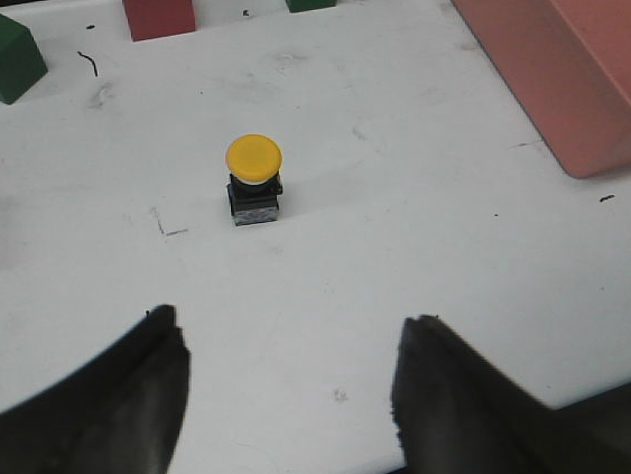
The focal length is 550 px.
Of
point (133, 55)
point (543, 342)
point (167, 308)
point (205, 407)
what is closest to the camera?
point (167, 308)

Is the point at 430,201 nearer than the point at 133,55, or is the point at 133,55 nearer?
the point at 430,201

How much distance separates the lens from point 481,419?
0.08 meters

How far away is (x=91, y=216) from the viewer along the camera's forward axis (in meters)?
0.42

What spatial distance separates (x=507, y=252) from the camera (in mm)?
442

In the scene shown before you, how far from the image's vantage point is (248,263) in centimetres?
41.5

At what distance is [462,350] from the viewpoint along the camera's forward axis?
9.9 cm

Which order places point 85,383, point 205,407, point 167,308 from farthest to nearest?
1. point 205,407
2. point 167,308
3. point 85,383

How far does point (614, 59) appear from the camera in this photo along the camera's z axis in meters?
0.55

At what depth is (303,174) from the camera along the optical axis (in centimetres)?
45.6

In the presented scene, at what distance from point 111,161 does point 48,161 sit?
0.05 metres

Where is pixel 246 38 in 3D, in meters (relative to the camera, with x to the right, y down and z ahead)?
(-0.066, -0.188, 0.516)

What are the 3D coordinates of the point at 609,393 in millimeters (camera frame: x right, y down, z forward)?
(207, 111, 400)

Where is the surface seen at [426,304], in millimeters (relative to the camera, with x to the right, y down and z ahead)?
(83, 50, 415)

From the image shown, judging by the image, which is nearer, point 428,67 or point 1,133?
point 1,133

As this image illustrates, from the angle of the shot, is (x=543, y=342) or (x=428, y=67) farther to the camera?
(x=428, y=67)

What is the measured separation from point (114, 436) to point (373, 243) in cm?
35.9

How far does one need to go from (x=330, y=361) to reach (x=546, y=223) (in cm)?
21.6

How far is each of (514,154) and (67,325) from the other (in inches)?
15.18

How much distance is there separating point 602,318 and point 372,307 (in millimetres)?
175

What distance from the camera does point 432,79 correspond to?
0.52 metres

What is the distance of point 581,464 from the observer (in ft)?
0.23

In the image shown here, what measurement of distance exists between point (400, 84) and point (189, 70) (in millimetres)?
193
